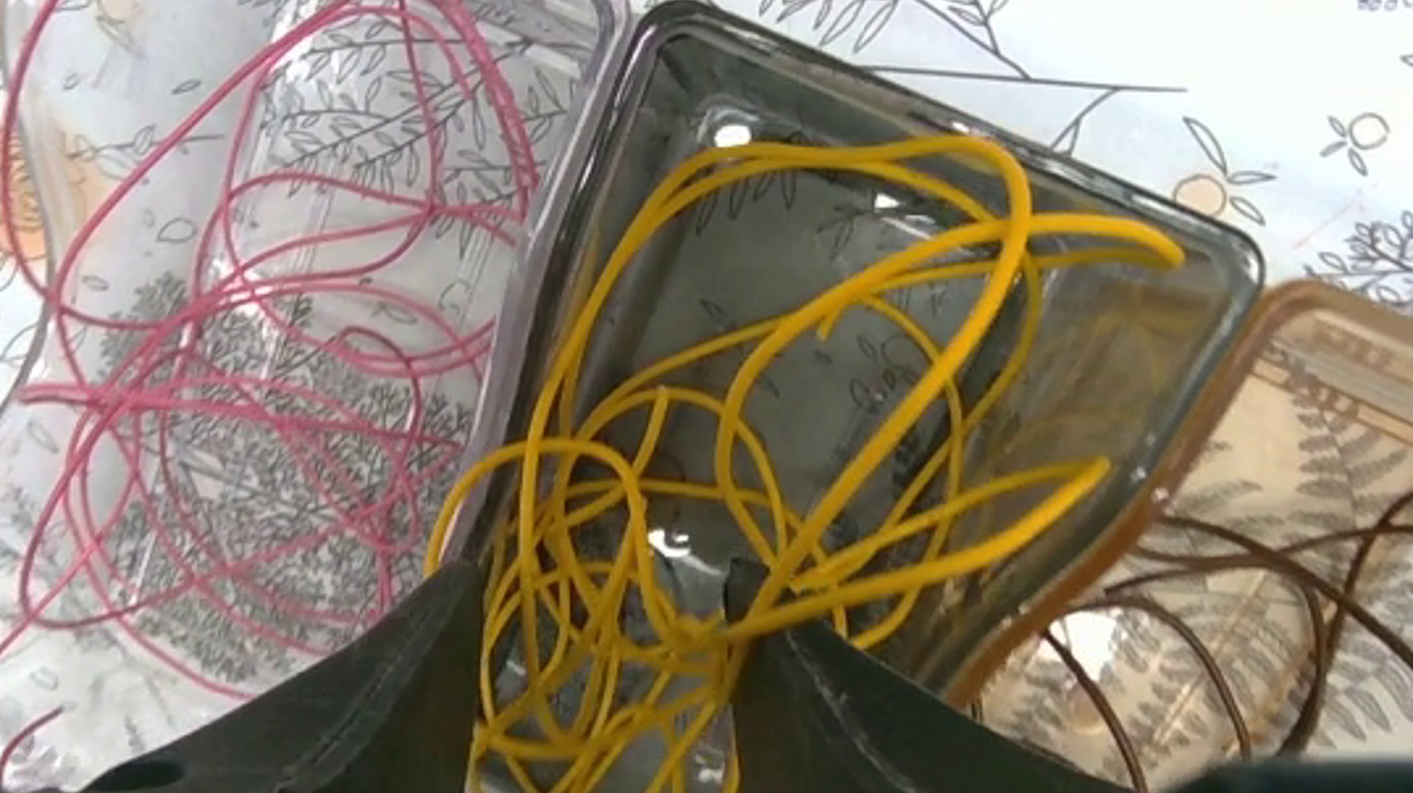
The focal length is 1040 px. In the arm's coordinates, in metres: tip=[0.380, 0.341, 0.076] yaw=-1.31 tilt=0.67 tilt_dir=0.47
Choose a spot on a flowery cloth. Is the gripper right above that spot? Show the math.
Flowery cloth: pixel (1193, 1)
Spot straight below the gripper: (652, 492)
Error right in the picture ≈ 0.091 m
Error up in the picture ≈ 0.088 m
Picture right, in the arm's axes = (cos(yaw), sin(yaw)) = (cos(-1.31), sin(-1.31)) = (0.258, -0.966)
Picture up, in the arm's axes = (-sin(yaw), cos(yaw)) = (0.966, 0.258)
Move = error right × picture right + error up × picture up = 0.091 × (0.258, -0.966) + 0.088 × (0.966, 0.258) = (0.108, -0.065) m
New position = tip + move = (0.380, 0.341) + (0.108, -0.065) = (0.488, 0.276) m
Distance to move = √(0.108² + (-0.065)²) = 0.126 m
Lined up (within 0.02 m)? 0.126 ≥ 0.02, so no
